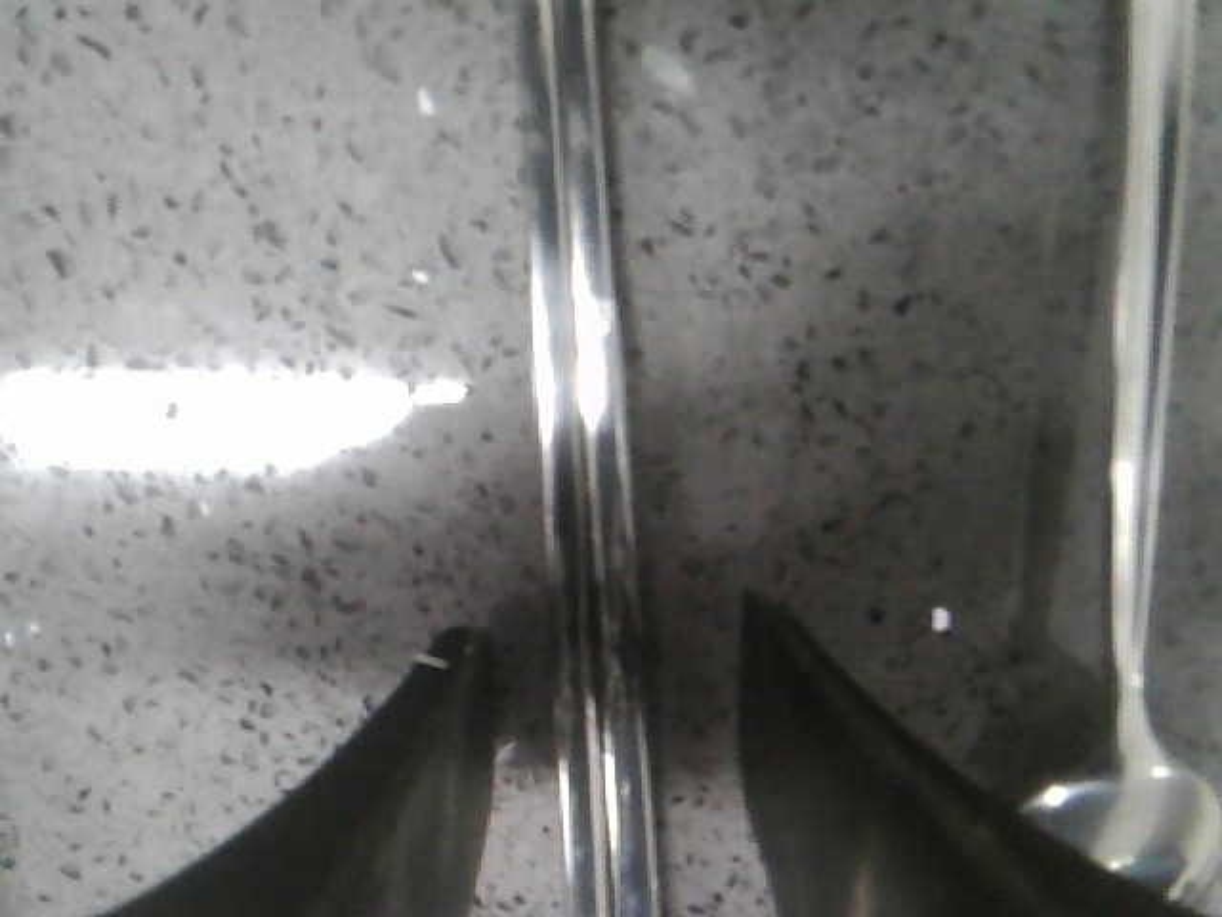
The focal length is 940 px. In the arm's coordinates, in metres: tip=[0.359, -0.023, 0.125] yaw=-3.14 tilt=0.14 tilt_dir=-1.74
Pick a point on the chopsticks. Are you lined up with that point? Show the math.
Chopsticks: at (585, 478)
Going straight down, the gripper lands at: (626, 658)
Error right in the image ≈ -0.005 m
Error up in the image ≈ 0.025 m
Image right, in the arm's axes = (cos(yaw), sin(yaw)) = (cos(-3.14), sin(-3.14)) = (-1.000, -0.002)
Image up, in the arm's axes = (-sin(yaw), cos(yaw)) = (0.002, -1.000)
Move = error right · image right + error up · image up = -0.005 · (-1.000, -0.002) + 0.025 · (0.002, -1.000) = (0.005, -0.025) m
Target = tip + move = (0.359, -0.023) + (0.005, -0.025) = (0.364, -0.048) m
Length of the move = √(0.005² + (-0.025)²) = 0.025 m
Lined up (within 0.02 m)? 0.025 ≥ 0.02, so no
